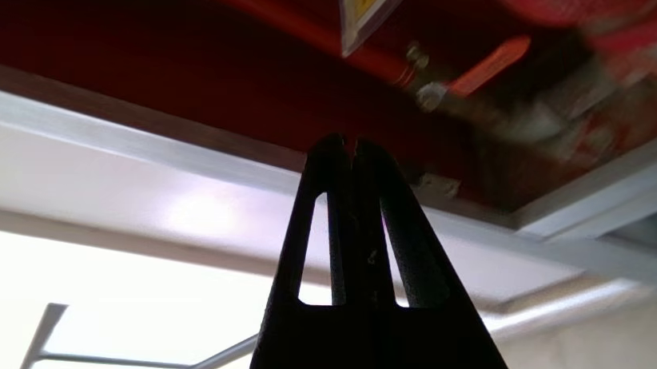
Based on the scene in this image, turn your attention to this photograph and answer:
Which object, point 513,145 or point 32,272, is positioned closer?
point 513,145

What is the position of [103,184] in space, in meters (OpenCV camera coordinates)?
(-0.363, -0.001, 0.829)

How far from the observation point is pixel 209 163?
0.363m

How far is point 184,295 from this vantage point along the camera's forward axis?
124.4 centimetres

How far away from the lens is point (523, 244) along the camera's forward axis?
0.515 meters

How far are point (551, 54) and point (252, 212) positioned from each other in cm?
59.7

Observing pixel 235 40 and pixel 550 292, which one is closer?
pixel 235 40

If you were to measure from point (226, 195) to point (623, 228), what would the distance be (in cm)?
57.6

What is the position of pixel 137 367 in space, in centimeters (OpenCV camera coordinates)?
(-81.9, 78.4, 223.4)

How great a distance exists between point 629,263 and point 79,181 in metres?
0.772

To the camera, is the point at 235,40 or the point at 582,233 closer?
the point at 235,40

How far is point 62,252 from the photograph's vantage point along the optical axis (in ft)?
3.200

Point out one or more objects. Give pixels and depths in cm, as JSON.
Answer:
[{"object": "open fire hydrant cabinet", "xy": [128, 48], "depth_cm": 37.3}]

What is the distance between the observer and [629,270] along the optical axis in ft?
1.967

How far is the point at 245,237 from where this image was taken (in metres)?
1.027

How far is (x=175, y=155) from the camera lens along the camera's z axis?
0.353m

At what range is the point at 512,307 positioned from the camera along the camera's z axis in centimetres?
141.9

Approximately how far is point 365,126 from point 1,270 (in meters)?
0.923
